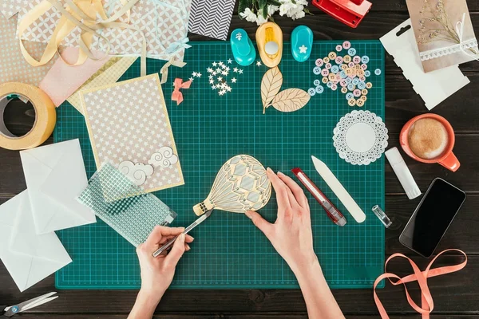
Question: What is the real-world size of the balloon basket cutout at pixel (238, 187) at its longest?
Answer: 6 inches

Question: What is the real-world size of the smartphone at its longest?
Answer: 5 inches

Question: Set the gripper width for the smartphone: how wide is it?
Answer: 3 inches

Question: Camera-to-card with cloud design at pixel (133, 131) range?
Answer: 35 inches

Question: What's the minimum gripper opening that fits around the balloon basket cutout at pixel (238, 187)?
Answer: 4 inches

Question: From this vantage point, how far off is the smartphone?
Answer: 35 inches

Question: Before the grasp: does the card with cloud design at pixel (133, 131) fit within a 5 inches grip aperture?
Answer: No

